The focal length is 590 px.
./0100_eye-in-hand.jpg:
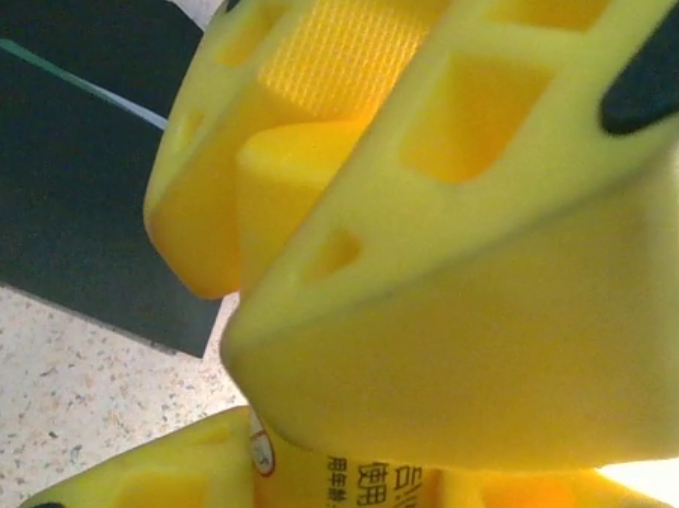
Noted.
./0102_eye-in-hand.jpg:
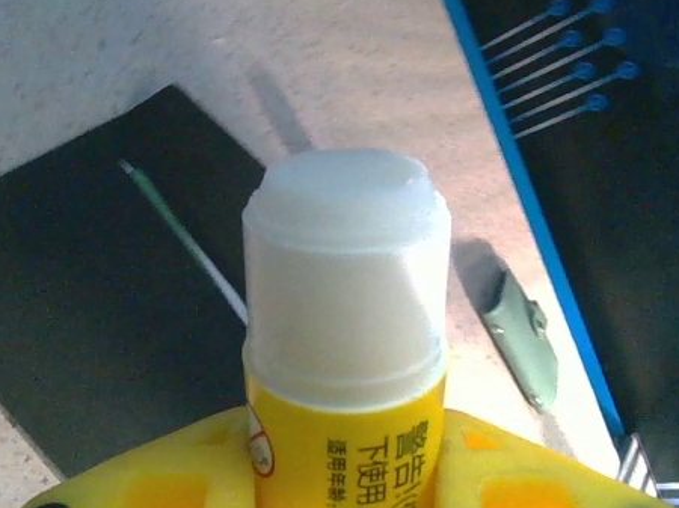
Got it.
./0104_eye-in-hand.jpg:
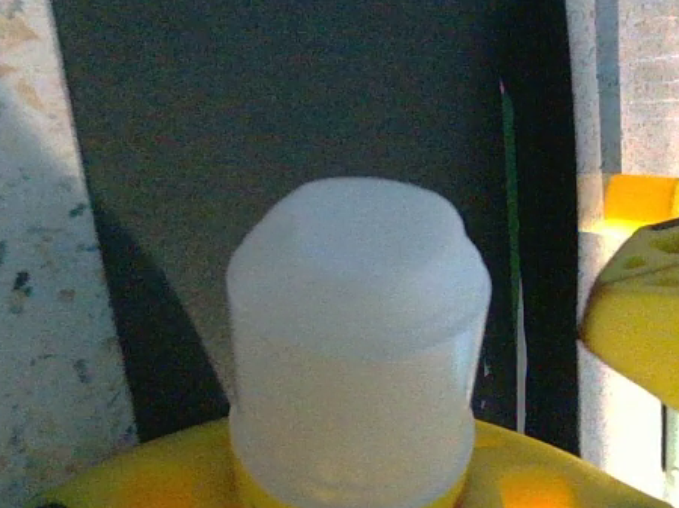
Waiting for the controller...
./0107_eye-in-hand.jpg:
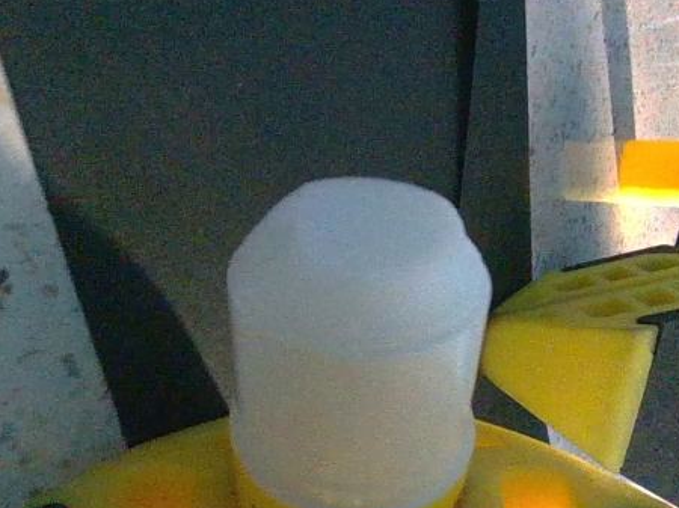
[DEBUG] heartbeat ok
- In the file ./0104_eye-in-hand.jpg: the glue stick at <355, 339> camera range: 45 mm
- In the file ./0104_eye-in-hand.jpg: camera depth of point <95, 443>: 78 mm
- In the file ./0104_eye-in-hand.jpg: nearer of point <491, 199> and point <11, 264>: point <11, 264>
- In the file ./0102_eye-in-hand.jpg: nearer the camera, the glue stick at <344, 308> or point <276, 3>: the glue stick at <344, 308>
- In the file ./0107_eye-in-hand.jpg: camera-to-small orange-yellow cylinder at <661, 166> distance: 221 mm
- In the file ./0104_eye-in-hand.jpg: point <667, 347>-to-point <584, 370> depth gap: 124 mm
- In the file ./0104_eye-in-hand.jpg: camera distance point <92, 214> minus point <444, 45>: -55 mm
